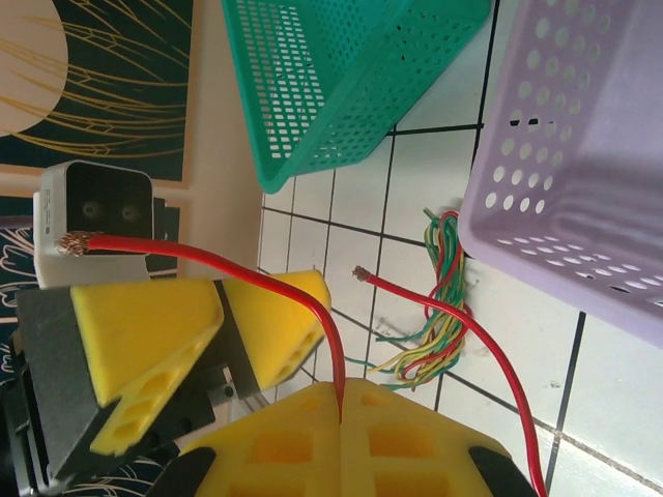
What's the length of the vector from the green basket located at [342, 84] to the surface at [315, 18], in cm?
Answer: 30 centimetres
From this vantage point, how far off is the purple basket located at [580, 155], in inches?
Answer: 10 inches
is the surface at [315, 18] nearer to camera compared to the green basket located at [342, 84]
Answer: Nope
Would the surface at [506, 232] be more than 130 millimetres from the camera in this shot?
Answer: Yep
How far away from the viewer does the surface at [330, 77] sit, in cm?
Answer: 48 centimetres
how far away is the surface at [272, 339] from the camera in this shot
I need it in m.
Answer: 0.18 metres
